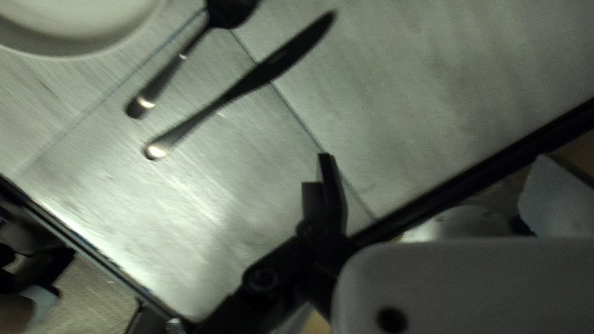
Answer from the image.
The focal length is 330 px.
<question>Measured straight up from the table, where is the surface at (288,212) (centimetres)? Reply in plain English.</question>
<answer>Its height is 0.0 cm.</answer>
